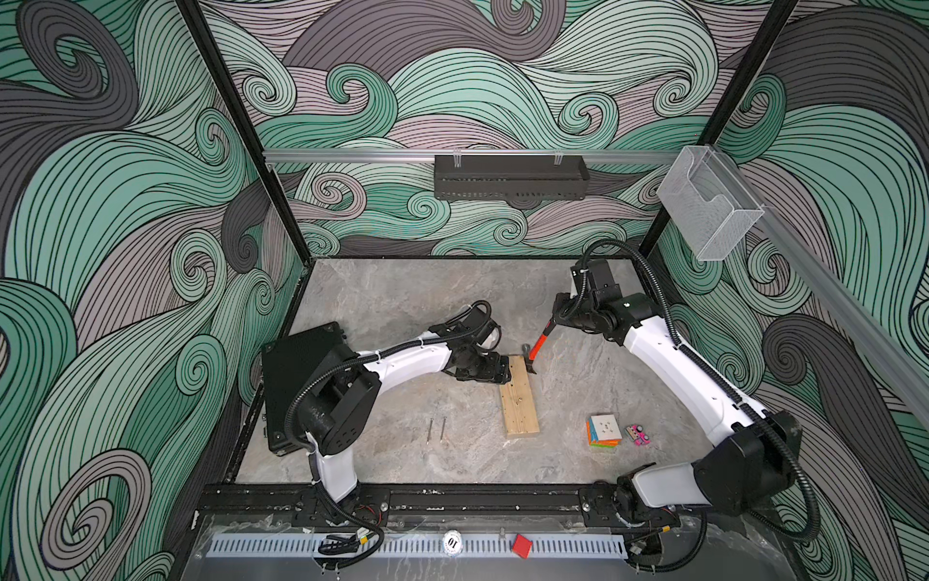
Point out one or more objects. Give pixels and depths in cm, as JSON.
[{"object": "claw hammer red black handle", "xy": [530, 354], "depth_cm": 94.1}, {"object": "wooden block with nails", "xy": [521, 416], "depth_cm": 84.2}, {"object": "colourful puzzle cube", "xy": [602, 431], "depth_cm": 80.3}, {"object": "black base rail", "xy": [381, 504], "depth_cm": 74.8}, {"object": "small pink toy", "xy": [635, 432], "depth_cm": 82.9}]
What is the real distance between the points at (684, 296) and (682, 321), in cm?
7.5
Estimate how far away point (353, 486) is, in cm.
64.2
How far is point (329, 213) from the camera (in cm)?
115.0
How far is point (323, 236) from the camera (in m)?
1.22
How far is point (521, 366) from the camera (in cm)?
92.5
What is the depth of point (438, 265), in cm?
122.3
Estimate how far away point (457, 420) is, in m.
0.87
